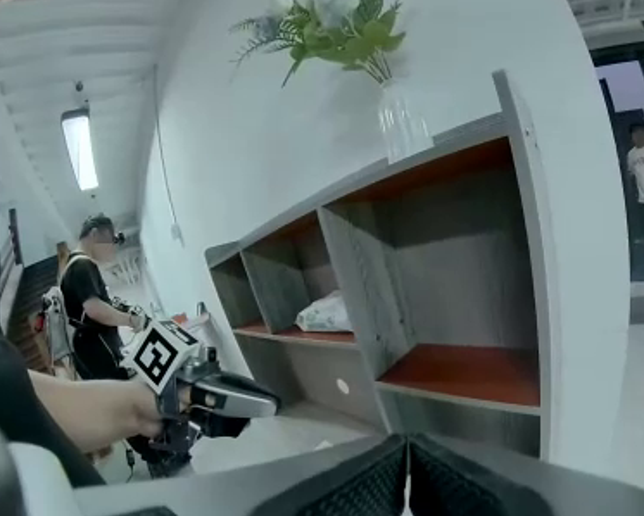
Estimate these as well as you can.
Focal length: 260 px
Input: Quick one: depth of the surface at column 378, row 175, in centimeters? No need to be exact.
Output: 28 cm
Input: Quick one: depth of the surface at column 361, row 446, in centimeters? No need to be exact.
Output: 9 cm
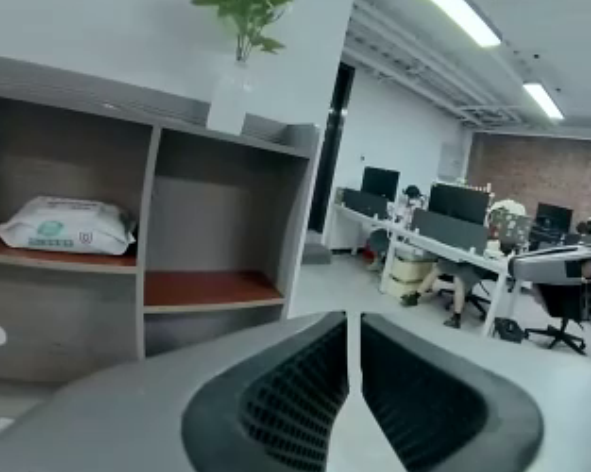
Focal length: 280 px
Input: Quick one: depth of the surface at column 148, row 51, in centimeters? No need to be exact.
Output: 42 cm
Input: Quick one: depth of the surface at column 286, row 51, in centimeters? No need to be exact.
Output: 52 cm
